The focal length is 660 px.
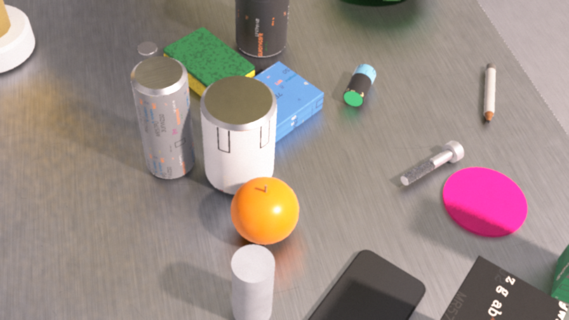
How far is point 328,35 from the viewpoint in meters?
0.868

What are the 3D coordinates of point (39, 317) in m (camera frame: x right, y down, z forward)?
(-0.224, 0.144, 0.600)

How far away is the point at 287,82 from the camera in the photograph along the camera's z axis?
0.769 meters

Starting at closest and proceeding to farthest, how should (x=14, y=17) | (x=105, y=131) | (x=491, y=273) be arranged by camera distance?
(x=491, y=273), (x=105, y=131), (x=14, y=17)

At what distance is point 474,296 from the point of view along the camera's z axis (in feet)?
1.628

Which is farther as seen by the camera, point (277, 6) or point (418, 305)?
point (277, 6)

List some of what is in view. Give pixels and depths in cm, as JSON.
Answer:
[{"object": "coaster", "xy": [484, 202], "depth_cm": 70.1}, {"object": "battery", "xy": [359, 85], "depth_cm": 77.4}, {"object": "can", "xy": [237, 131], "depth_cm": 61.4}, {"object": "marker", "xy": [489, 91], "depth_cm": 79.8}]

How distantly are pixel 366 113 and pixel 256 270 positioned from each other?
0.303 metres

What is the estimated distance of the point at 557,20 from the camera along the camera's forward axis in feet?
6.446

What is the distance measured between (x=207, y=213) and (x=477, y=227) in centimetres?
28.0

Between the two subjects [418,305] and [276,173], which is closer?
[418,305]

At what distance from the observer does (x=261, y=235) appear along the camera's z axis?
2.045 feet

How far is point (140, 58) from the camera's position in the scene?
0.823 m

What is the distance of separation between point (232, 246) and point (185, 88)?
163 millimetres

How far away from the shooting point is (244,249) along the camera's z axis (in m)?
0.556

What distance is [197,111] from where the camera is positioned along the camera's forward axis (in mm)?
770

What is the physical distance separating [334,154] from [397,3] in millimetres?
296

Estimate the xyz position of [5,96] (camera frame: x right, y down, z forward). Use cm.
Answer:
(-32.8, -7.5, 77.1)
